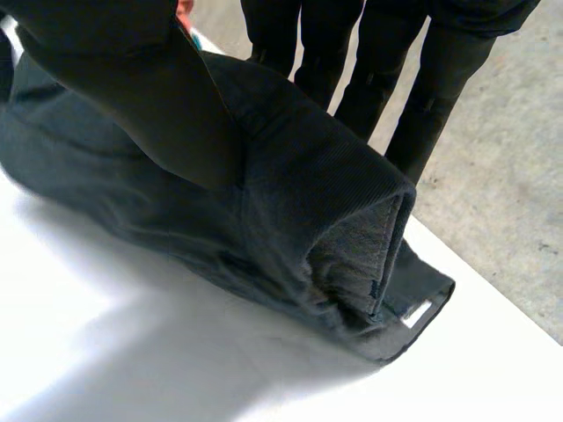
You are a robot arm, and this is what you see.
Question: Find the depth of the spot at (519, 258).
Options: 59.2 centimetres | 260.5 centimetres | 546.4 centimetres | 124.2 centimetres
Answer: 59.2 centimetres

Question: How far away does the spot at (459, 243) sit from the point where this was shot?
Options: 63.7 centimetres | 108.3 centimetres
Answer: 63.7 centimetres

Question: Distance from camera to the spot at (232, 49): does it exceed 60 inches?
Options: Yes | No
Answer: No

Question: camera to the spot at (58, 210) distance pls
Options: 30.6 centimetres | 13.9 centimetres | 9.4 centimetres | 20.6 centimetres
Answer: 30.6 centimetres

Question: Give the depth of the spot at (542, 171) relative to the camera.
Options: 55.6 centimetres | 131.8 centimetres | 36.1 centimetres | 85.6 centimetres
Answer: 55.6 centimetres

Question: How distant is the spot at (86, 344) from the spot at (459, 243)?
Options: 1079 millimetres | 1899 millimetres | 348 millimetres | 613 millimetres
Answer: 613 millimetres

